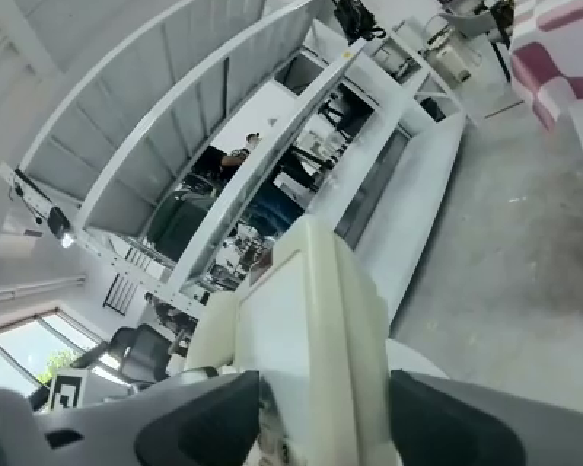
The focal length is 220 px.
**Question:** For this image, is the spot at pixel x=190, y=226 less than 0.7 m away from the camera? Yes or no?
**Answer:** No

**Question:** What's the camera depth reading for the spot at pixel x=424, y=187 (m)?
**Answer:** 1.21

**Question:** I'd like the distance from the camera to the spot at pixel x=410, y=140. (in m)
**Answer:** 1.83

**Question:** Which of the two, the spot at pixel x=328, y=133 or the spot at pixel x=341, y=89, is further from the camera?
**Answer:** spot at pixel x=328, y=133

